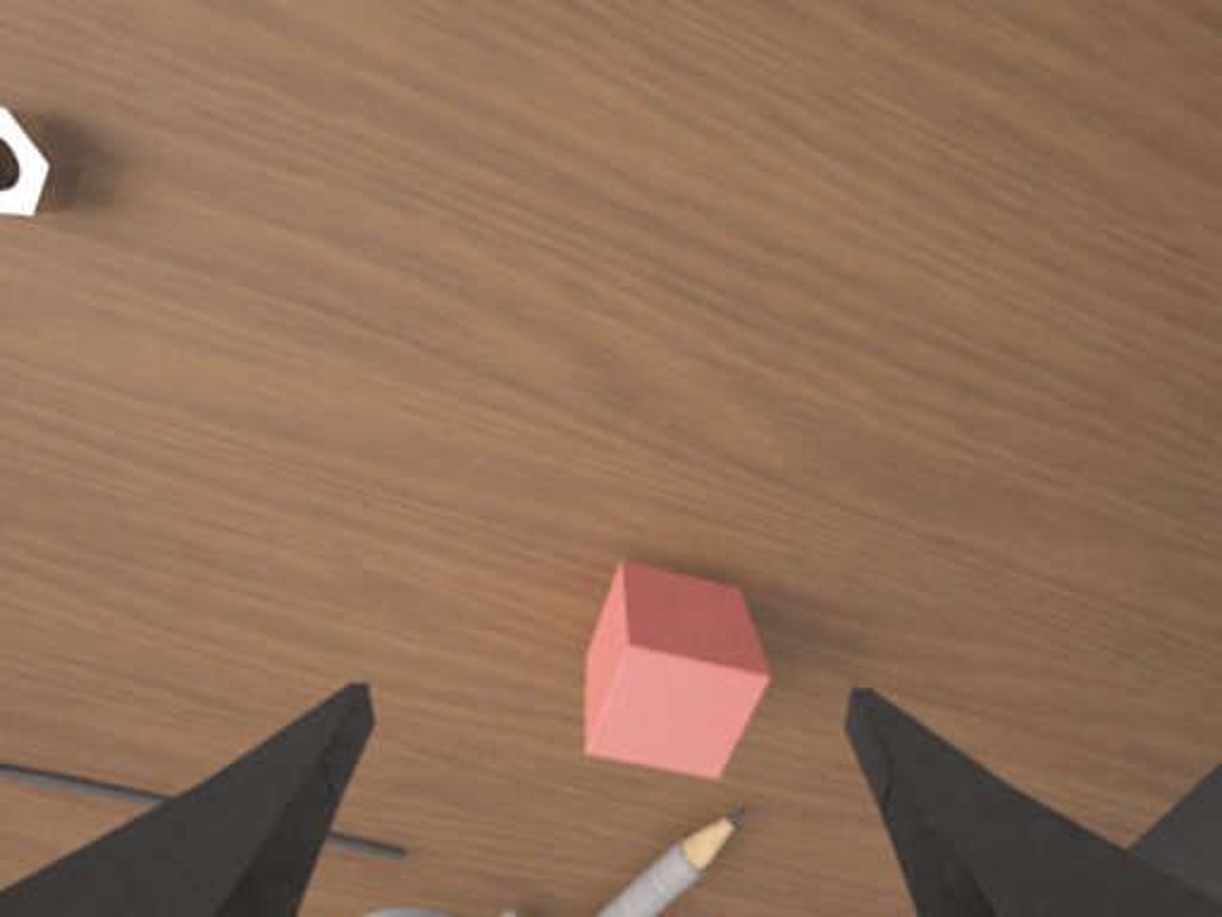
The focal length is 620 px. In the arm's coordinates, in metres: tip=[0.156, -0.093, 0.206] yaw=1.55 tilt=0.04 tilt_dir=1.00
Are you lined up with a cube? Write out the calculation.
Cube: pixel (671, 672)
Where the gripper would land: (600, 455)
Offset right in the image ≈ 0.023 m
Offset up in the image ≈ -0.056 m
Image right, in the arm's axes = (cos(yaw), sin(yaw)) = (cos(1.55), sin(1.55)) = (0.021, 1.000)
Image up, in the arm's axes = (-sin(yaw), cos(yaw)) = (-1.000, 0.021)
Move = offset right × image right + offset up × image up = 0.023 × (0.021, 1.000) + (-0.056) × (-1.000, 0.021) = (0.056, 0.022) m
Target = tip + move = (0.156, -0.093) + (0.056, 0.022) = (0.212, -0.071) m
Distance to move = √(0.056² + 0.022²) = 0.060 m
Lined up (within 0.02 m)? 0.060 ≥ 0.02, so no
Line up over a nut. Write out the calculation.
Nut: pixel (41, 165)
Where the gripper would land: (600, 455)
Offset right in the image ≈ -0.152 m
Offset up in the image ≈ 0.094 m
Image right, in the arm's axes = (cos(yaw), sin(yaw)) = (cos(1.55), sin(1.55)) = (0.021, 1.000)
Image up, in the arm's axes = (-sin(yaw), cos(yaw)) = (-1.000, 0.021)
Move = offset right × image right + offset up × image up = -0.152 × (0.021, 1.000) + 0.094 × (-1.000, 0.021) = (-0.097, -0.150) m
Target = tip + move = (0.156, -0.093) + (-0.097, -0.150) = (0.059, -0.243) m
Distance to move = √((-0.097)² + (-0.150)²) = 0.179 m
Lined up to begin with (within 0.02 m)? 0.179 ≥ 0.02, so no
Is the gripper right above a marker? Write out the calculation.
Marker: pixel (671, 872)
Where the gripper would land: (600, 455)
Offset right in the image ≈ 0.034 m
Offset up in the image ≈ -0.213 m
Image right, in the arm's axes = (cos(yaw), sin(yaw)) = (cos(1.55), sin(1.55)) = (0.021, 1.000)
Image up, in the arm's axes = (-sin(yaw), cos(yaw)) = (-1.000, 0.021)
Move = offset right × image right + offset up × image up = 0.034 × (0.021, 1.000) + (-0.213) × (-1.000, 0.021) = (0.214, 0.030) m
Target = tip + move = (0.156, -0.093) + (0.214, 0.030) = (0.370, -0.063) m
Distance to move = √(0.214² + 0.030²) = 0.216 m
Lined up (within 0.02 m)? 0.216 ≥ 0.02, so no
